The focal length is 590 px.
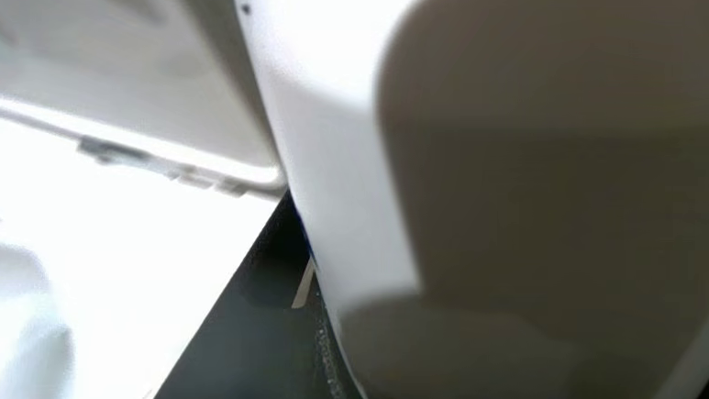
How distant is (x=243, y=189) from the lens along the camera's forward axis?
0.326m

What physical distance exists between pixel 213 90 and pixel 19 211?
0.190 m

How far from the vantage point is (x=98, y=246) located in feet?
1.105

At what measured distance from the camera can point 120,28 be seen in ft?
0.676

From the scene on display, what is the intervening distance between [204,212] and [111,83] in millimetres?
99

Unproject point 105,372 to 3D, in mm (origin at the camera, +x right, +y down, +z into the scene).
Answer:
(-123, 86, 318)

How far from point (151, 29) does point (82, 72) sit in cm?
6.4

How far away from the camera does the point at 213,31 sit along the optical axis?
0.650 feet

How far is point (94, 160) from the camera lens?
34.8 cm

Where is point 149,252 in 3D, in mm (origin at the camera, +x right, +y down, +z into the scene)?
(-107, 28, 330)

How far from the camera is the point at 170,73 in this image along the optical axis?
0.223m

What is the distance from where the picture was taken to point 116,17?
0.201 m

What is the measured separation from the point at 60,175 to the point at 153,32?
0.605 ft

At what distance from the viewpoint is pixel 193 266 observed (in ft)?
1.061

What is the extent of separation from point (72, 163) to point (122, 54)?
15.3cm

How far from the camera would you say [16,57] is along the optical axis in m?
0.256

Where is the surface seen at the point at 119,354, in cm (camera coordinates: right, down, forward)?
(-11.7, 7.8, 31.9)

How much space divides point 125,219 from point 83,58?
12.3cm
